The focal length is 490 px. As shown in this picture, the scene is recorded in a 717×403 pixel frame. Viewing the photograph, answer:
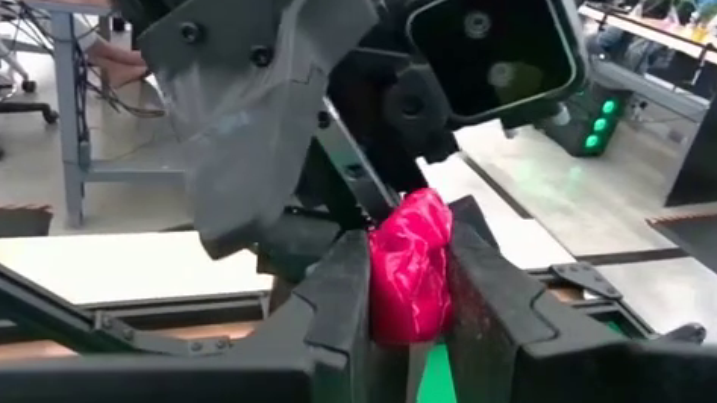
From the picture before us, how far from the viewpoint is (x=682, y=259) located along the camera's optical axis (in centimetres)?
248.0

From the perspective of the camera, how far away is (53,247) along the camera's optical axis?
48.0 cm

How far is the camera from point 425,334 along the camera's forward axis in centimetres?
9.1

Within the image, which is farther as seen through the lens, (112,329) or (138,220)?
(138,220)

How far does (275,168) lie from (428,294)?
3.7 cm

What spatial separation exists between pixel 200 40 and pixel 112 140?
6.679ft

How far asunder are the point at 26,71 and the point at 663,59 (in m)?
3.797

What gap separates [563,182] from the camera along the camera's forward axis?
2989mm

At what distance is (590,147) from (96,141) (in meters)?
3.049

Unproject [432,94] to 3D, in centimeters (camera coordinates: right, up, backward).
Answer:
(2.3, 3.3, -15.2)

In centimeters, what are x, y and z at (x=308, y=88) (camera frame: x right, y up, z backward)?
(-1.1, 2.5, -10.5)

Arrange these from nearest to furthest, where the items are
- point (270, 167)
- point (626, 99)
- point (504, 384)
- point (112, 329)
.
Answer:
point (504, 384), point (270, 167), point (112, 329), point (626, 99)

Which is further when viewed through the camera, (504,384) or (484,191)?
(484,191)

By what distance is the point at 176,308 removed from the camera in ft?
1.406

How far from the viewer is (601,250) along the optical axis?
7.859 ft

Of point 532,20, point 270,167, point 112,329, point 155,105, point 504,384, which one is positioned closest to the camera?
point 504,384

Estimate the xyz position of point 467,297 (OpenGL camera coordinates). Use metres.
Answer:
(0.017, -0.015, -0.076)

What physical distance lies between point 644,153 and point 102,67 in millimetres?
3579

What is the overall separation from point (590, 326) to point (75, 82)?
1.682 m

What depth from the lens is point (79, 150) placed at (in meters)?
1.553

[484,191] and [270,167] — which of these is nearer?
[270,167]

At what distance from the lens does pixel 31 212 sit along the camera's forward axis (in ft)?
5.429

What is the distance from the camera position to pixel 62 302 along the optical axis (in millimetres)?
334
